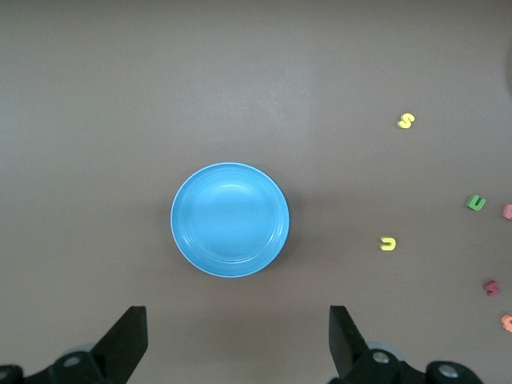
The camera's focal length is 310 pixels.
Question: Distance of the blue plate at x=230, y=216 from the lens?
(1) 162.2 cm
(2) 93.4 cm
(3) 30.9 cm
(4) 53.7 cm
Answer: (4) 53.7 cm

Question: If the jaws kept going straight ahead, would they pass within 2.3 cm of the blue plate at x=230, y=216?
(1) No
(2) Yes
Answer: (1) No

